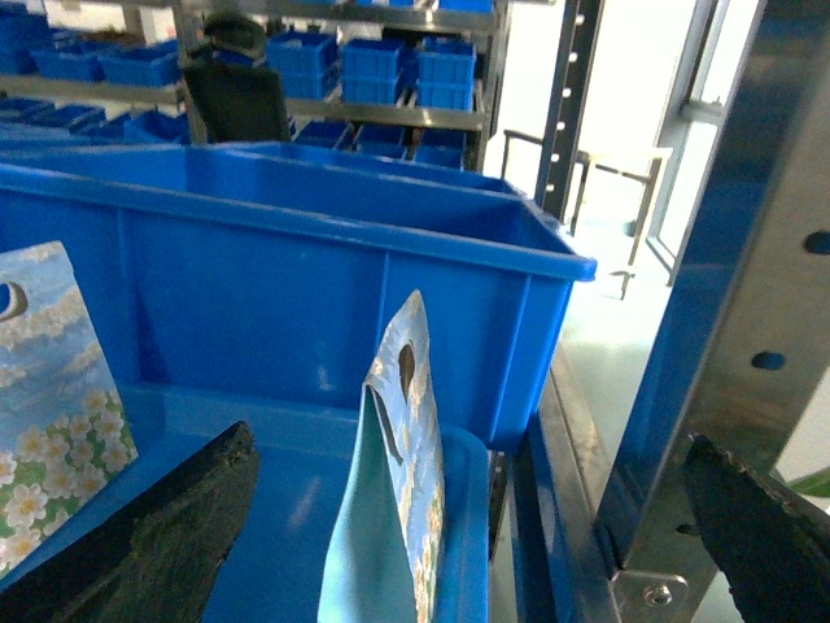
> how far to the flower gift bag located at <65, 431> from the fingertips
A. 32 cm B. 16 cm
A
